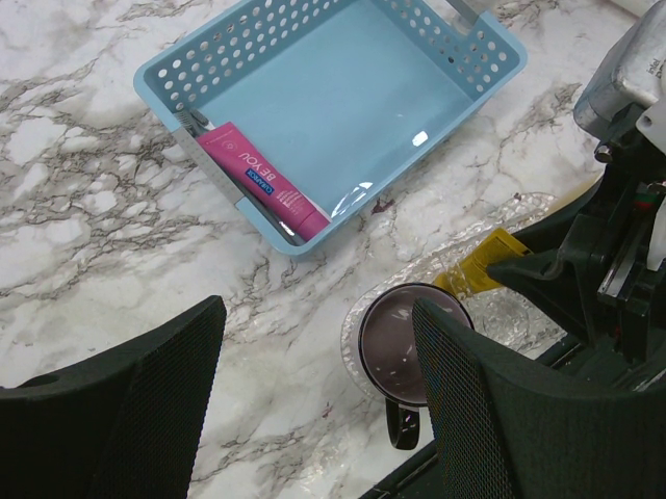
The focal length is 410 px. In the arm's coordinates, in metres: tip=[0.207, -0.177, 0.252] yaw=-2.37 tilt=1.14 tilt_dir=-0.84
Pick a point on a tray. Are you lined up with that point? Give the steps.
Tray: at (346, 88)
Where the gripper would land, going straight down: (305, 342)
Offset right in the image ≈ 0.037 m
Offset up in the image ≈ 0.268 m
Image right, in the arm's axes = (cos(yaw), sin(yaw)) = (cos(-2.37), sin(-2.37)) = (-0.717, -0.697)
Image up, in the arm's axes = (-sin(yaw), cos(yaw)) = (0.697, -0.717)
Move = offset right × image right + offset up × image up = 0.037 × (-0.717, -0.697) + 0.268 × (0.697, -0.717) = (0.160, -0.218) m
Target = tip + move = (0.207, -0.177) + (0.160, -0.218) = (0.367, -0.395) m
Distance to move = √(0.160² + (-0.218)²) = 0.270 m
Lined up (within 0.02 m)? 0.270 ≥ 0.02, so no
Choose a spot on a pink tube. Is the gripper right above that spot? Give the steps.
Pink tube: at (227, 146)
Where the gripper would land, going straight down: (305, 342)
Offset right in the image ≈ -0.079 m
Offset up in the image ≈ 0.179 m
Image right, in the arm's axes = (cos(yaw), sin(yaw)) = (cos(-2.37), sin(-2.37)) = (-0.717, -0.697)
Image up, in the arm's axes = (-sin(yaw), cos(yaw)) = (0.697, -0.717)
Move = offset right × image right + offset up × image up = -0.079 × (-0.717, -0.697) + 0.179 × (0.697, -0.717) = (0.181, -0.073) m
Target = tip + move = (0.207, -0.177) + (0.181, -0.073) = (0.388, -0.250) m
Distance to move = √(0.181² + (-0.073)²) = 0.195 m
Lined up (within 0.02 m)? 0.195 ≥ 0.02, so no
